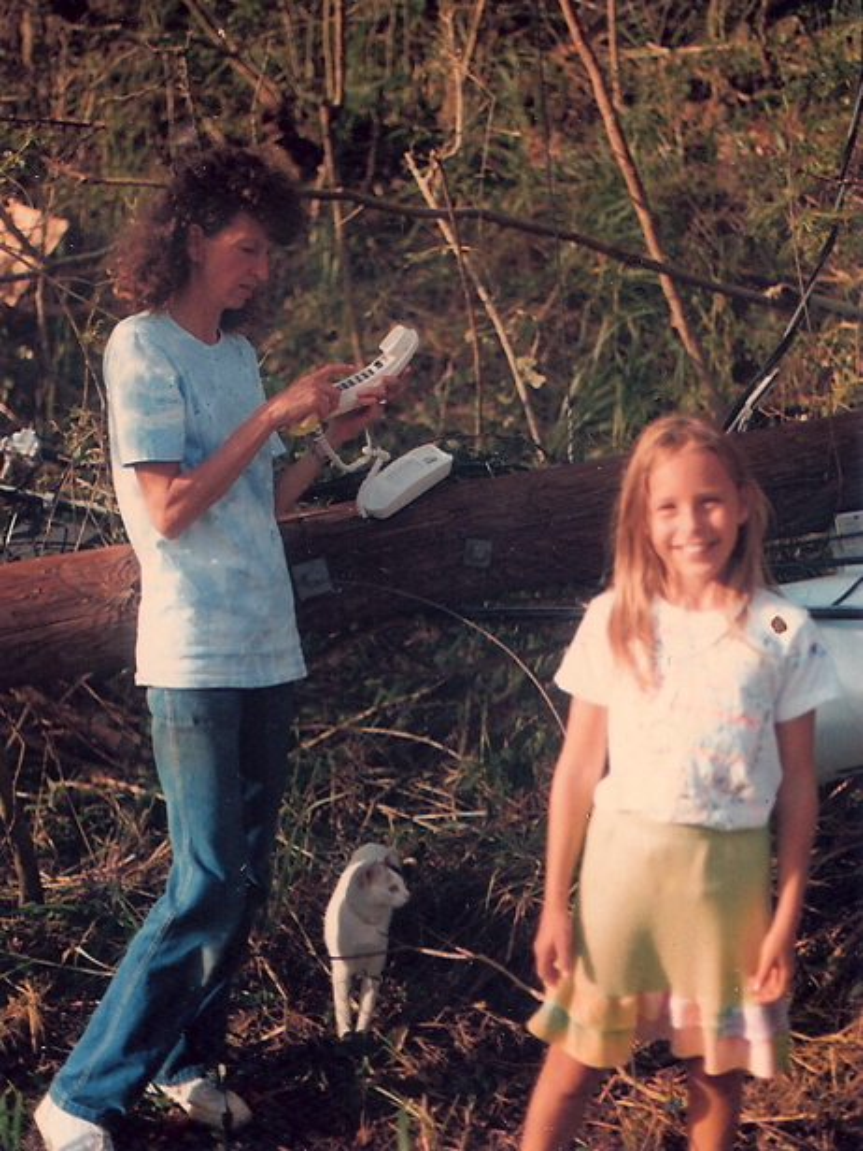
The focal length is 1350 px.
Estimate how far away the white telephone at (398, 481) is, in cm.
300.8
